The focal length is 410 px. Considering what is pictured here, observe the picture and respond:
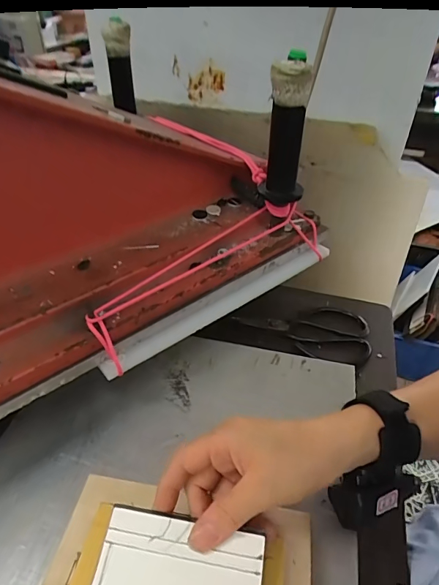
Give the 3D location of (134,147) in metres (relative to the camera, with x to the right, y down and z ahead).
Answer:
(-0.080, -0.137, 0.384)

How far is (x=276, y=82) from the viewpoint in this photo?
0.362m

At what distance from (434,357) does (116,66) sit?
1.644 m

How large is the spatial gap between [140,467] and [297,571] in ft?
0.490

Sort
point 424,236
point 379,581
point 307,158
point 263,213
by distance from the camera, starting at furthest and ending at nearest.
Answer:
1. point 424,236
2. point 307,158
3. point 263,213
4. point 379,581

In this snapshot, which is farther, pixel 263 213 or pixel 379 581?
pixel 263 213

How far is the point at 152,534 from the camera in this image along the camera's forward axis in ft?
0.914

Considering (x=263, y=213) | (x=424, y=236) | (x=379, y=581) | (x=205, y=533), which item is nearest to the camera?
(x=205, y=533)

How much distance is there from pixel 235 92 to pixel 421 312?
51.98 inches

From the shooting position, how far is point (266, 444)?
0.919 ft

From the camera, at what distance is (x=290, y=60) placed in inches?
14.04

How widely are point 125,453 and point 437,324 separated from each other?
1605mm

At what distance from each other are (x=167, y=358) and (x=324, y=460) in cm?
22.3

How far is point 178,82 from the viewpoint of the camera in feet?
2.222

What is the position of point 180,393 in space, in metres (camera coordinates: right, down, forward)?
(-0.040, 0.104, 0.419)

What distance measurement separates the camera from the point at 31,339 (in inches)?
13.35

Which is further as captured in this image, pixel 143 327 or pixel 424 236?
pixel 424 236

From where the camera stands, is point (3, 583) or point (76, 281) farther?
point (76, 281)

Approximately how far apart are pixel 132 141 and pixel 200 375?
243 millimetres

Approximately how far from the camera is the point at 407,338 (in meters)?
1.654

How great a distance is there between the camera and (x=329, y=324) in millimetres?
533

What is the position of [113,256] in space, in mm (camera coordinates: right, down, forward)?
(-106, -36, 407)

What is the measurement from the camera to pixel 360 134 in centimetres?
65.9
